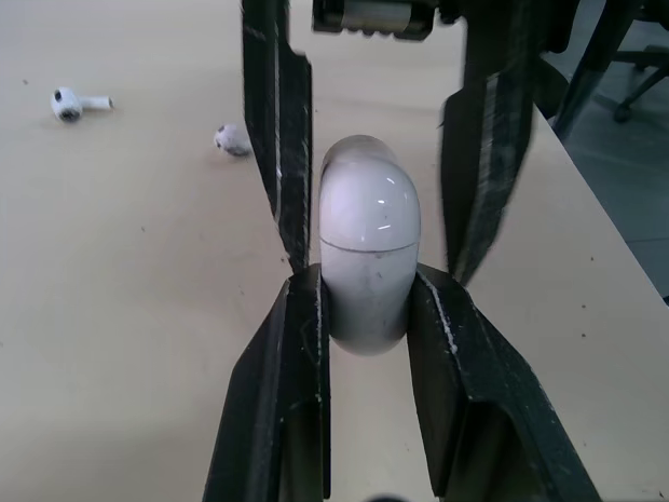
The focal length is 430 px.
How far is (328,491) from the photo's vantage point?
6.8cm

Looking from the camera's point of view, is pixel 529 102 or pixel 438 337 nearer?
pixel 438 337

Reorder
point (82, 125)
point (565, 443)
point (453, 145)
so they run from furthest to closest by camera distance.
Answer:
point (82, 125), point (453, 145), point (565, 443)

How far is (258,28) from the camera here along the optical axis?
9.4cm

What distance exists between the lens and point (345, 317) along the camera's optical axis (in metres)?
0.083

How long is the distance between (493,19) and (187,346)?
0.432 feet

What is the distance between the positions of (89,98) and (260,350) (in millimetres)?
223

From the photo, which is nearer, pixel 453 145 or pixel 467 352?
pixel 467 352

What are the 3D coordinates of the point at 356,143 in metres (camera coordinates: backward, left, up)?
(-0.092, -0.005, 0.023)

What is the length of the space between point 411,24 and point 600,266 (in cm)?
13.5

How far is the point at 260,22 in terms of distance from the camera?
0.309ft

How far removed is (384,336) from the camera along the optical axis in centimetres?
8.5

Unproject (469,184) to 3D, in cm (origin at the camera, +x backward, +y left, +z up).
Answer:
(-10.0, -3.2, 1.6)

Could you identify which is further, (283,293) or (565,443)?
(283,293)

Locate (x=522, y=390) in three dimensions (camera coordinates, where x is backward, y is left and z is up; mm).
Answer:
(-62, -28, -21)

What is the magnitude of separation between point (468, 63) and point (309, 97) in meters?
0.042

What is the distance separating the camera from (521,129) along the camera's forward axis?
0.095 m

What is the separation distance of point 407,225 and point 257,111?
0.044m

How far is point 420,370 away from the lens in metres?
0.079

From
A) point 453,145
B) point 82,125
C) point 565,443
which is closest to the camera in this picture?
point 565,443

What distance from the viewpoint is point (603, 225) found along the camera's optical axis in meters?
0.199

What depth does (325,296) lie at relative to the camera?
3.18 inches
